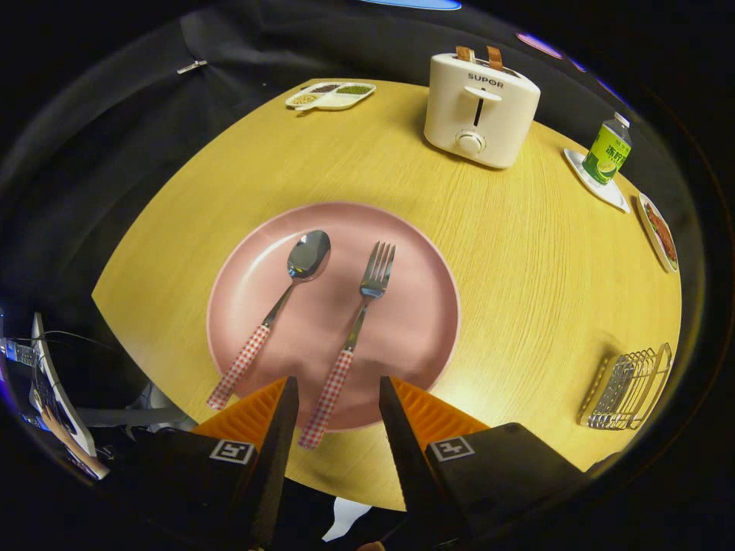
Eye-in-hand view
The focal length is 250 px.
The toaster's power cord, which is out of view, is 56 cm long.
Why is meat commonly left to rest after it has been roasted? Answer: Resting allows the meat to retain more of its juices when it is carved.
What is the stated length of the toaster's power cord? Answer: The toaster's power cord is 56 cm long.
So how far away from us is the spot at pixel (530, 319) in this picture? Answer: roughly 19.3 centimetres
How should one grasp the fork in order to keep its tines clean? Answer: By its checkered handle
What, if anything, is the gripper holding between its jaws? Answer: Nothing; the jaws are empty
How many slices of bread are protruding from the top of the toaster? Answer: Two
